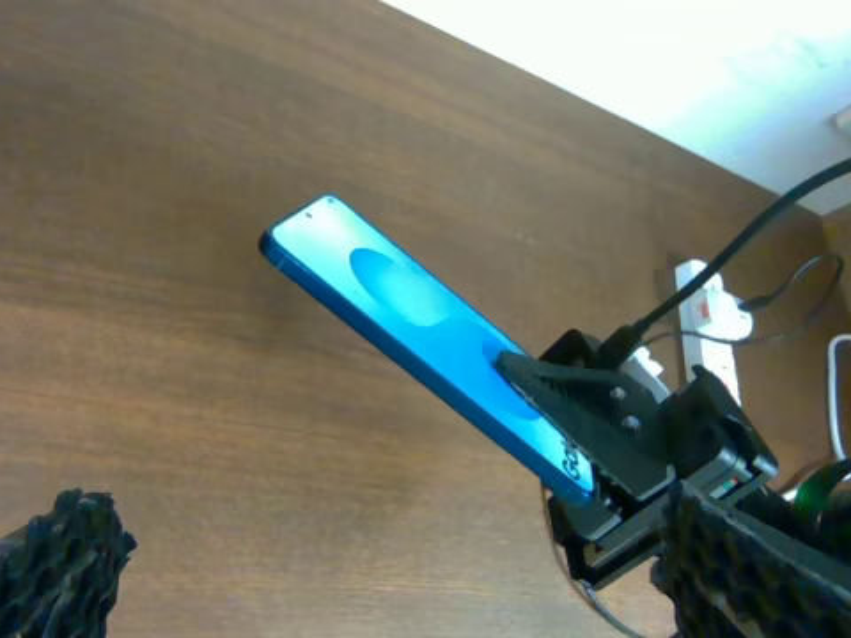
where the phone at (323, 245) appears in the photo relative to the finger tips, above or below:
above
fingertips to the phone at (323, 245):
14.5 centimeters
